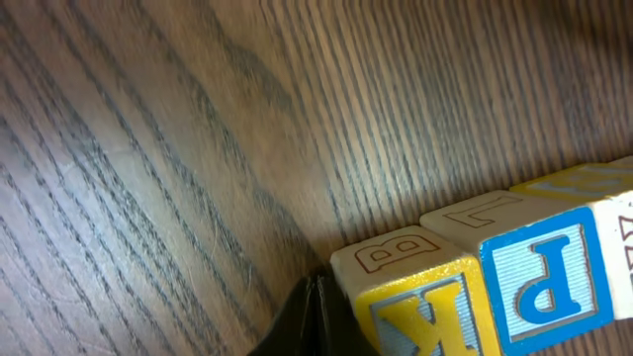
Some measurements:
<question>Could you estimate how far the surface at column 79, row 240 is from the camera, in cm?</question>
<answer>9.2 centimeters from the camera.</answer>
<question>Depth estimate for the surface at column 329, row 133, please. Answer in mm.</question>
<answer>96 millimeters or so.</answer>
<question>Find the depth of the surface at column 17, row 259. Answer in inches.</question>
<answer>Its depth is about 3.6 inches.</answer>
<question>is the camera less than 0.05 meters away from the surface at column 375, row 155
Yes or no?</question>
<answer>no</answer>
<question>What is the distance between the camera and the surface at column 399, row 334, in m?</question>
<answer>Its depth is about 0.070 meters.</answer>
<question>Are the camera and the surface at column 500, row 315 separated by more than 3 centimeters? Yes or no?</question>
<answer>yes</answer>
